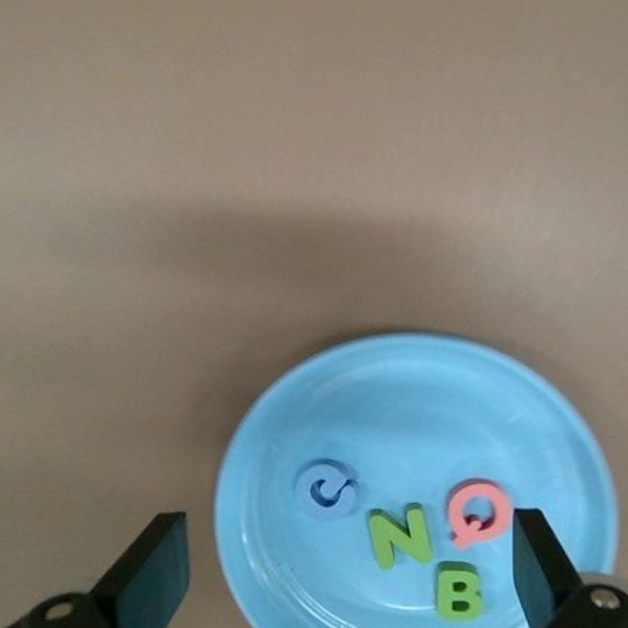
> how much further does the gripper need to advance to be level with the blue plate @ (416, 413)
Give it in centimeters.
11.1 centimeters in the pointing direction.
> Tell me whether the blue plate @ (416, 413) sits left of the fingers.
No
